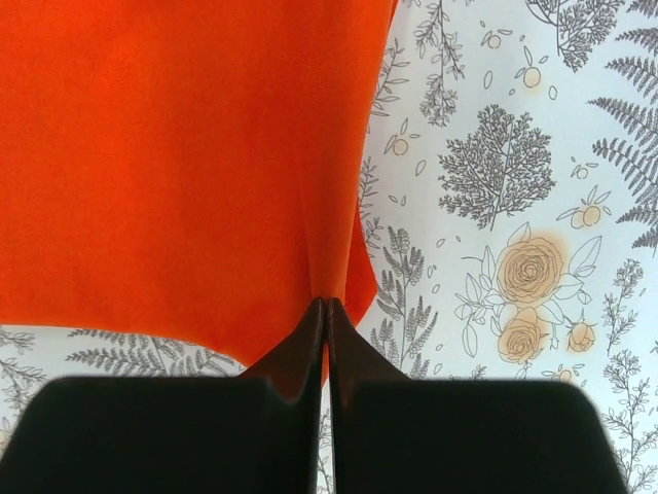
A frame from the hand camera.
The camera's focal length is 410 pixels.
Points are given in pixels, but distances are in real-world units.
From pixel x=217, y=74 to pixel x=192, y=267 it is 8 cm.
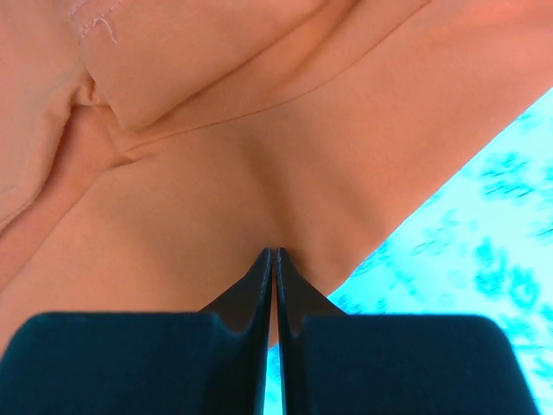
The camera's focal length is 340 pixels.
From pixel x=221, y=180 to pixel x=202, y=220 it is 2 cm.
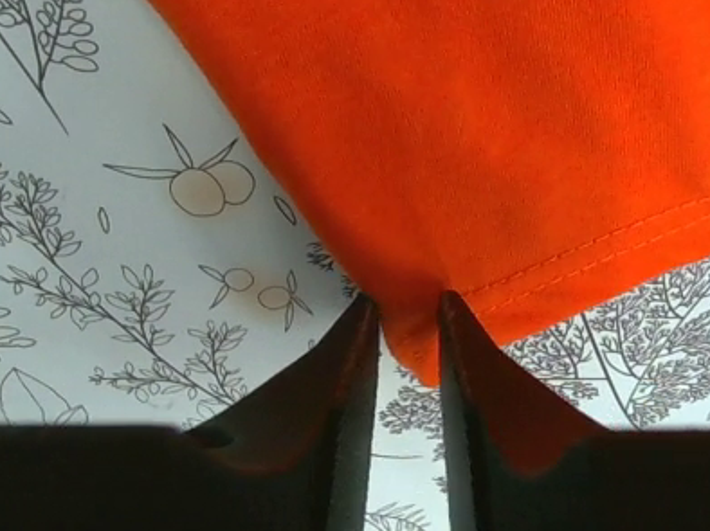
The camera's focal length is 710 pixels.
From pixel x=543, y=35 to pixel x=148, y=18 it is 6 cm.
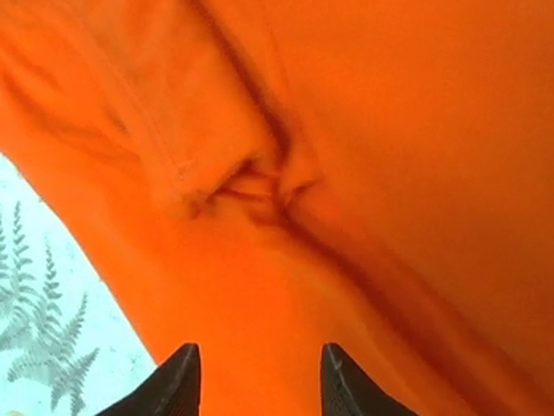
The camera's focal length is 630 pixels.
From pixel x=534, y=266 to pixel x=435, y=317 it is 3 cm.
